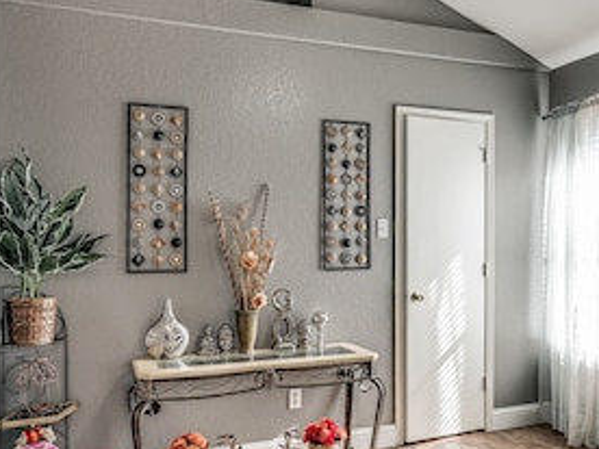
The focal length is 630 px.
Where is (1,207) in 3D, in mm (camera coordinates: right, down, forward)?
(-1333, -75, 2973)

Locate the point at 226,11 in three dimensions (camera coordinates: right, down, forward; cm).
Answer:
(-39, -120, 361)

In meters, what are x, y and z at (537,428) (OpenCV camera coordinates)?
(1.65, 1.41, 4.16)

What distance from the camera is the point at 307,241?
376cm

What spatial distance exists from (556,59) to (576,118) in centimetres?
52

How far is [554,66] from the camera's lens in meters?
4.23

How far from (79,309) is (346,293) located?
1499 millimetres

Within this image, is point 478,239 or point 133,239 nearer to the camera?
point 133,239

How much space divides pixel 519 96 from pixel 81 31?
2.80m

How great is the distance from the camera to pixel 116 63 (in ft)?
11.3

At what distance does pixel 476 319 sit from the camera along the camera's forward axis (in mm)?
4073

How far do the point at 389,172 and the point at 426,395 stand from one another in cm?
145

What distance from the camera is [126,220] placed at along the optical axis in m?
3.46

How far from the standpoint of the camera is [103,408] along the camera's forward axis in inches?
133

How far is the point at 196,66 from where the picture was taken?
11.8 ft

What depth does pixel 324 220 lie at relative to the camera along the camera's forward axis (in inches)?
149

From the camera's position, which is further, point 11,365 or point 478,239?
point 478,239

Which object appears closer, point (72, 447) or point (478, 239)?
point (72, 447)

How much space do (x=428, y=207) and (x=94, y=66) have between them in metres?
2.11

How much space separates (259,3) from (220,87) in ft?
1.79

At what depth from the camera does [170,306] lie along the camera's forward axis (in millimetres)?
3423
